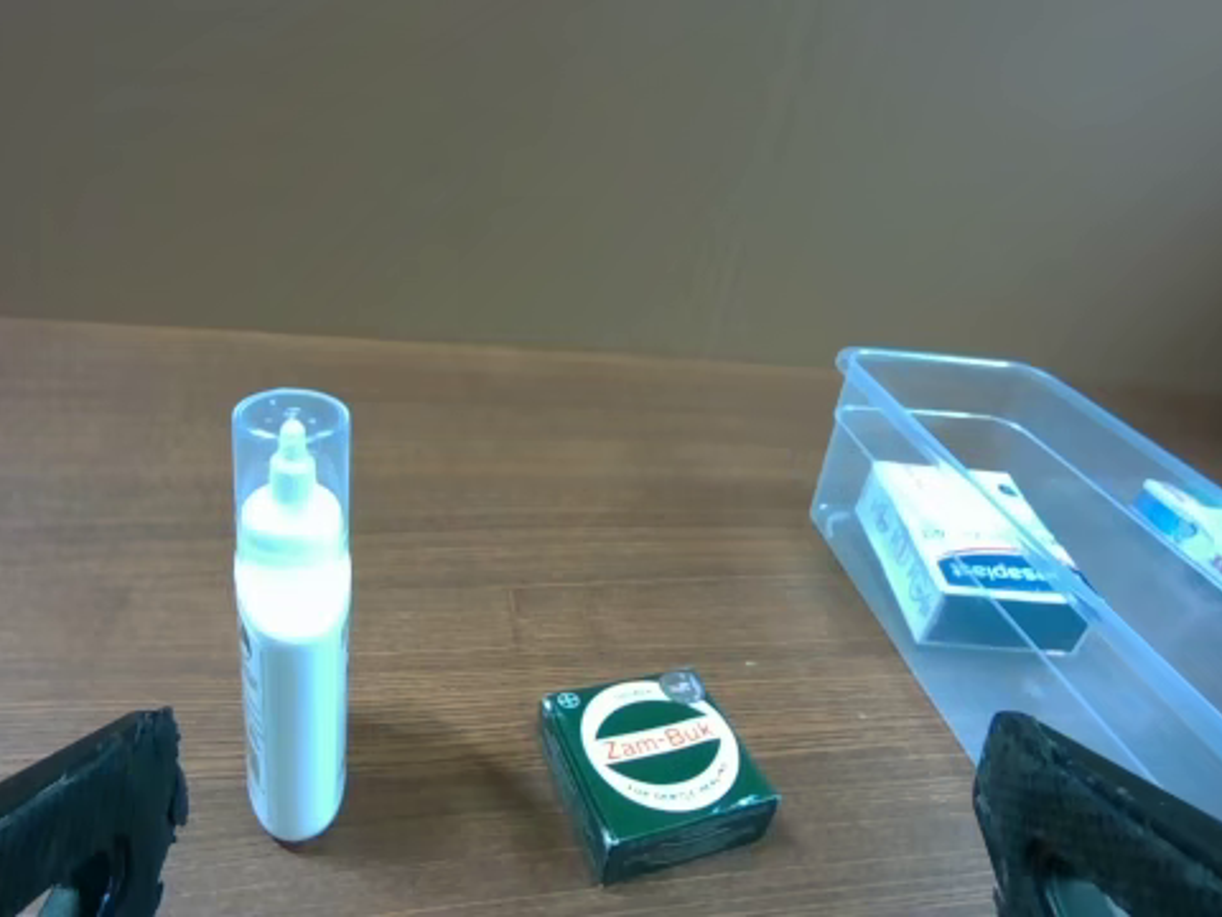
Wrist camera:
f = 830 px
Input: The green Zam-Buk box @ (670, 798) is where the white calamine lotion bottle @ (291, 421) has to end up. Which way does it move, left or right?
Output: right
Input: Does the white calamine lotion bottle @ (291, 421) span less than 1 cm in width? Answer yes or no.
Output: no
Input: Image-space vertical direction needed to move the green Zam-Buk box @ (670, 798) onto the white calamine lotion bottle @ (291, 421): up or down?
Output: up
Input: Would you say the green Zam-Buk box @ (670, 798) is narrower than 4 cm? Answer yes or no.
Output: no
